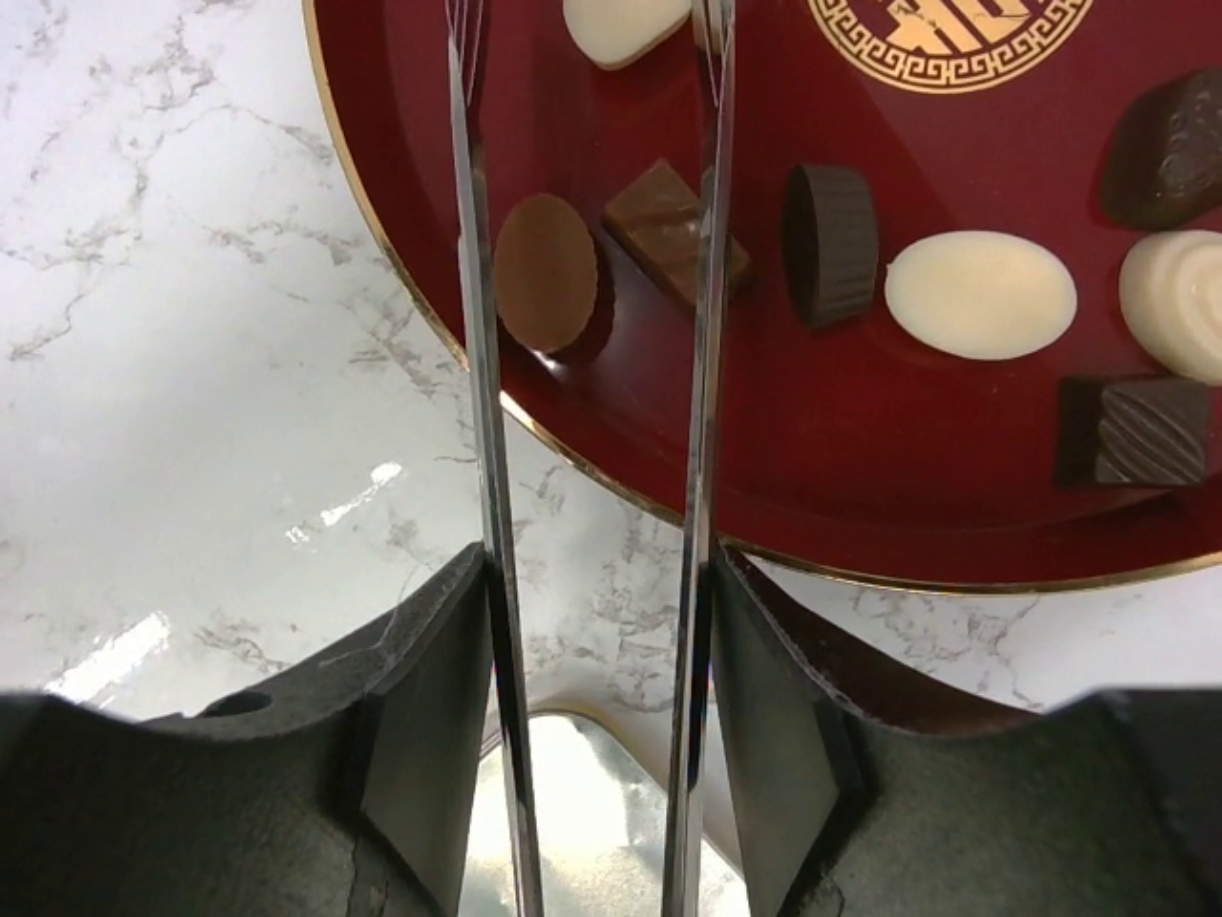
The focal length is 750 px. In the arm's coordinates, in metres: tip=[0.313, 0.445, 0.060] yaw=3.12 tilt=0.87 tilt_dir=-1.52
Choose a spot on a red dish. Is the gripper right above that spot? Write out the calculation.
Red dish: at (884, 459)
Where the gripper would land: (616, 540)
Offset right in the image ≈ 0.066 m
Offset up in the image ≈ 0.020 m
Image right, in the arm's axes = (cos(yaw), sin(yaw)) = (cos(3.12), sin(3.12)) = (-1.000, 0.022)
Image up, in the arm's axes = (-sin(yaw), cos(yaw)) = (-0.022, -1.000)
Move = offset right × image right + offset up × image up = 0.066 × (-1.000, 0.022) + 0.020 × (-0.022, -1.000) = (-0.066, -0.019) m
Goal = tip + move = (0.313, 0.445) + (-0.066, -0.019) = (0.247, 0.426) m
Distance to move = √((-0.066)² + (-0.019)²) = 0.069 m
Lined up (within 0.02 m)? 0.069 ≥ 0.02, so no
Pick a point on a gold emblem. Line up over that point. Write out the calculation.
Gold emblem: at (923, 46)
Where the gripper would land: (616, 540)
Offset right in the image ≈ 0.075 m
Offset up in the image ≈ 0.119 m
Image right, in the arm's axes = (cos(yaw), sin(yaw)) = (cos(3.12), sin(3.12)) = (-1.000, 0.022)
Image up, in the arm's axes = (-sin(yaw), cos(yaw)) = (-0.022, -1.000)
Move = offset right × image right + offset up × image up = 0.075 × (-1.000, 0.022) + 0.119 × (-0.022, -1.000) = (-0.078, -0.117) m
Goal = tip + move = (0.313, 0.445) + (-0.078, -0.117) = (0.235, 0.328) m
Distance to move = √((-0.078)² + (-0.117)²) = 0.141 m
Lined up already (within 0.02 m)? 0.141 ≥ 0.02, so no
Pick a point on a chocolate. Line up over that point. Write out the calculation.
Chocolate: at (1165, 157)
Where the gripper would land: (616, 540)
Offset right in the image ≈ 0.121 m
Offset up in the image ≈ 0.085 m
Image right, in the arm's axes = (cos(yaw), sin(yaw)) = (cos(3.12), sin(3.12)) = (-1.000, 0.022)
Image up, in the arm's axes = (-sin(yaw), cos(yaw)) = (-0.022, -1.000)
Move = offset right × image right + offset up × image up = 0.121 × (-1.000, 0.022) + 0.085 × (-0.022, -1.000) = (-0.123, -0.082) m
Goal = tip + move = (0.313, 0.445) + (-0.123, -0.082) = (0.190, 0.363) m
Distance to move = √((-0.123)² + (-0.082)²) = 0.148 m
Lined up already (within 0.02 m)? 0.148 ≥ 0.02, so no
